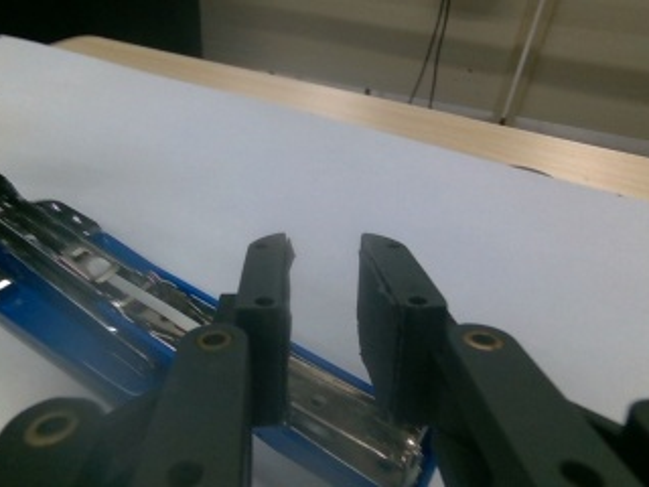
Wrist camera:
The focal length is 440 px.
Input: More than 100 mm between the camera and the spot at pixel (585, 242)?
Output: Yes
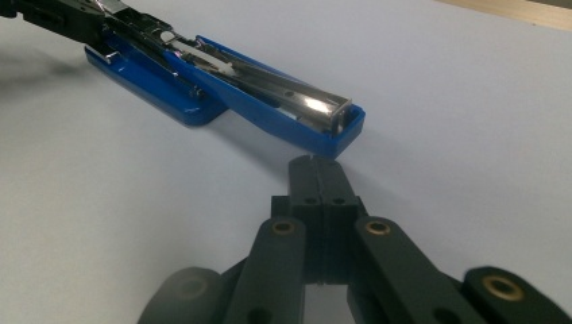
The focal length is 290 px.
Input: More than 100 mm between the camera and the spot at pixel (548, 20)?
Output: Yes
